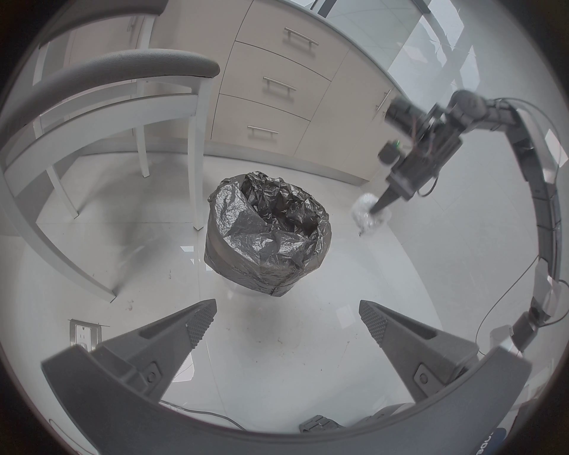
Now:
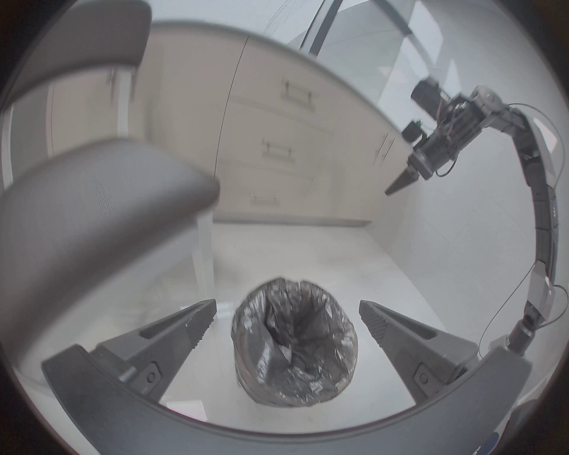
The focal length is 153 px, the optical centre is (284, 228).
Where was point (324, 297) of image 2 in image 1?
[305, 196]
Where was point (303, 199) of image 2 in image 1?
[299, 141]
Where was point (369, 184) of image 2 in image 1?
[368, 139]
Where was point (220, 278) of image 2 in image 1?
hidden
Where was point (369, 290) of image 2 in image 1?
[356, 237]
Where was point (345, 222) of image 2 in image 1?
[341, 177]
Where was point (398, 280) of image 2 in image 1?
[386, 238]
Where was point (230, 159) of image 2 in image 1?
[232, 92]
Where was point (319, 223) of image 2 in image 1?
[314, 173]
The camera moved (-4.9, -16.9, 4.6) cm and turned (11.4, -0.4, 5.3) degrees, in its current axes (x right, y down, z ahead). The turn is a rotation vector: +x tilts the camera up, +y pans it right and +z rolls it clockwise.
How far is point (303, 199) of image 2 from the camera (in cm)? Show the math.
Same point in image 1: (299, 141)
Lens distortion: too large to triangulate
Estimated depth ≈ 80.5 cm
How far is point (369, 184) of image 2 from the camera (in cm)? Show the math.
Same point in image 1: (368, 139)
Lens distortion: too large to triangulate
Estimated depth ≈ 90.4 cm
